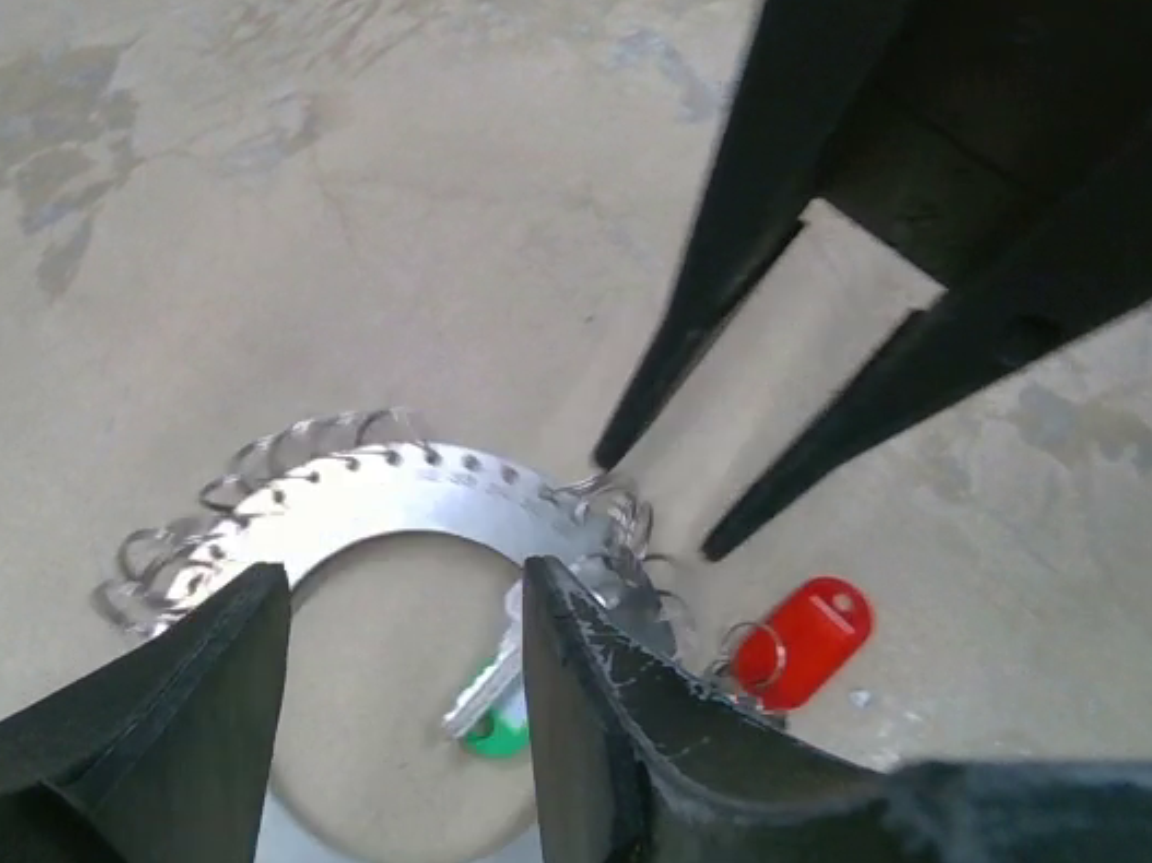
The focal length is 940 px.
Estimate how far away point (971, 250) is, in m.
0.157
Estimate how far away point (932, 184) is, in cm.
15.6
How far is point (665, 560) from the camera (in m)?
0.272
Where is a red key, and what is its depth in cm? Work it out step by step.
Pixel: (798, 643)
Edge pixels: (772, 611), (832, 671)
Size in pixels = √((832 − 772)² + (671 − 611)²) = 85 px
Actual size ≈ 2.2 cm
Depth = focal length × actual size ÷ size in pixels = 940 × 2.2 ÷ 85 = 24.3 cm
